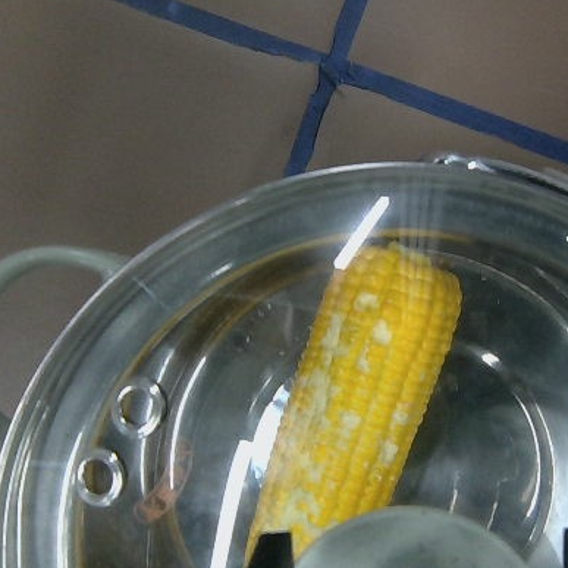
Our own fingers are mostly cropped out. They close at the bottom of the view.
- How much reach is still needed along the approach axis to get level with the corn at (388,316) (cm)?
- 7.3 cm
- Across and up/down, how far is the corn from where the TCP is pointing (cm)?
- 0.8 cm left / 5.2 cm up
